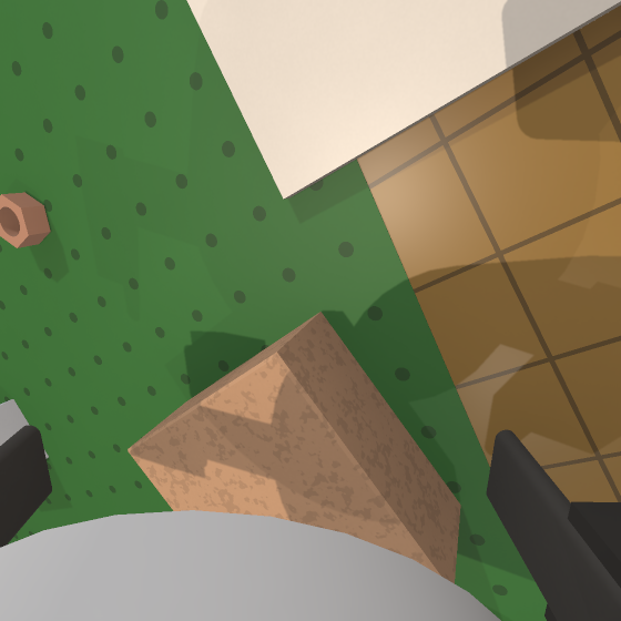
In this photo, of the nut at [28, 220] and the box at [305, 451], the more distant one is the nut.
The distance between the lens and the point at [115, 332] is 153mm.
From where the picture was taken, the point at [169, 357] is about 147mm away.
